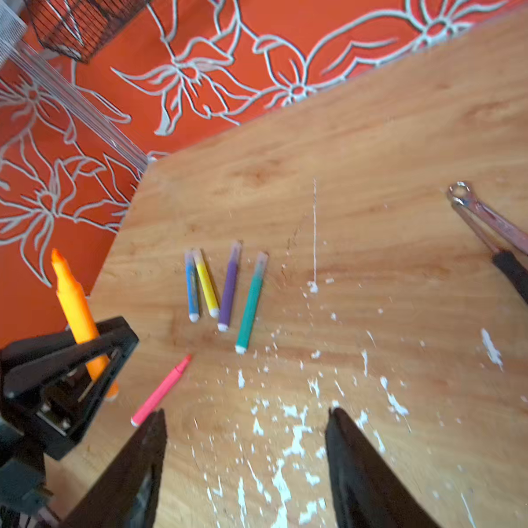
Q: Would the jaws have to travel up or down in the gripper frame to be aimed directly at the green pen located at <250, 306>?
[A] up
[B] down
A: B
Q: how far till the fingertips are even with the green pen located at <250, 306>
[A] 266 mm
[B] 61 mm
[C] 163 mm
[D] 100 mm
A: A
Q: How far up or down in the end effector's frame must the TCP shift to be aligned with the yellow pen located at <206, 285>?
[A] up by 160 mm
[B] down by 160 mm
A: B
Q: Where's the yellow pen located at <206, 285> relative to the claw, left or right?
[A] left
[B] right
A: A
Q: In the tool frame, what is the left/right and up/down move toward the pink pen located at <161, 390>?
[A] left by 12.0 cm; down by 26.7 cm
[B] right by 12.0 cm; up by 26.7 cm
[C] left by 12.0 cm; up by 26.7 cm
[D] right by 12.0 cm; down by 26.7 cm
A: A
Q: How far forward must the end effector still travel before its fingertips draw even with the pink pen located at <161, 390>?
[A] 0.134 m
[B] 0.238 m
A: B
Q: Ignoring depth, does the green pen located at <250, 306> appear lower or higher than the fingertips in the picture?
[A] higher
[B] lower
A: A
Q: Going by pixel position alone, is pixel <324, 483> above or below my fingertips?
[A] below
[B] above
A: A
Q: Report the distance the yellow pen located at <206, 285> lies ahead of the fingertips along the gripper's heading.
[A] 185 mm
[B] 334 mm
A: B
